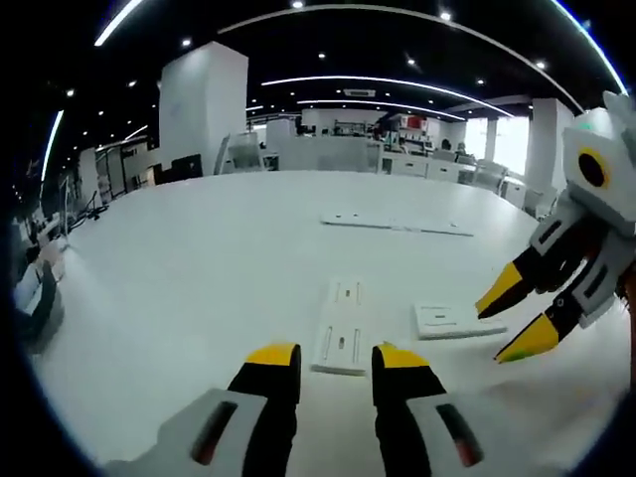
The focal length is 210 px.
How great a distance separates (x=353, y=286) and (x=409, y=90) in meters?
6.39

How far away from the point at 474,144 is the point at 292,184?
627.8 centimetres

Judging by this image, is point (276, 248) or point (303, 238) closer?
point (276, 248)

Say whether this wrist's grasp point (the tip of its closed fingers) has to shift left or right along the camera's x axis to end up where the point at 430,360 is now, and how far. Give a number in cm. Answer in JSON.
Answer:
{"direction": "right", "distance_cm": 8.1}

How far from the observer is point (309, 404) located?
0.361 feet

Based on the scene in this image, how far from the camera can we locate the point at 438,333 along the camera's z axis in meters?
0.16

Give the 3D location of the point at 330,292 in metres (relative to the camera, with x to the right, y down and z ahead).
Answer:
(-0.002, 0.048, 0.215)

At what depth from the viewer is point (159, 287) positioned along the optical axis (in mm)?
198

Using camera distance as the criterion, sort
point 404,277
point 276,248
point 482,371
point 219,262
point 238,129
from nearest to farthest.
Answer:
1. point 482,371
2. point 404,277
3. point 219,262
4. point 276,248
5. point 238,129

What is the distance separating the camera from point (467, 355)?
13.6 cm

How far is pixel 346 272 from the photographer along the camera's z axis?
0.803 ft

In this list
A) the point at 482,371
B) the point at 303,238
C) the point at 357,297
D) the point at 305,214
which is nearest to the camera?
the point at 482,371

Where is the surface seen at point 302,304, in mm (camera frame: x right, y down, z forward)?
(-29, 57, 198)

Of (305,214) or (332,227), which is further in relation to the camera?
(305,214)

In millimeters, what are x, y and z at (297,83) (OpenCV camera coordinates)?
(-926, -4261, 4277)

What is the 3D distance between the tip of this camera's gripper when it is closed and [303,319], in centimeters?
6.3

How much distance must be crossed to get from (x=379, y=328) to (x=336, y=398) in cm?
7.6

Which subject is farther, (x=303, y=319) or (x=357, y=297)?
(x=357, y=297)

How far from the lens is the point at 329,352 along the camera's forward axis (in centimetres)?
15.0

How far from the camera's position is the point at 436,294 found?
0.683 ft

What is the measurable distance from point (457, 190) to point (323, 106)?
5785 millimetres

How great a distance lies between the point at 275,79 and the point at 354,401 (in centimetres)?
565.8

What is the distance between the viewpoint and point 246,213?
0.42 meters

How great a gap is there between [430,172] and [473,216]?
6.253 ft

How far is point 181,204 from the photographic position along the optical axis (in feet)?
1.72

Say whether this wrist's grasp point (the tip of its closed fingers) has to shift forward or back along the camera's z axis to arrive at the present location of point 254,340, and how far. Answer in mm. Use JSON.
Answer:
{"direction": "forward", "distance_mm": 32}

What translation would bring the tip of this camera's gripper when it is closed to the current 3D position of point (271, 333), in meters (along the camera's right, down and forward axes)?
(-0.050, 0.024, 0.040)
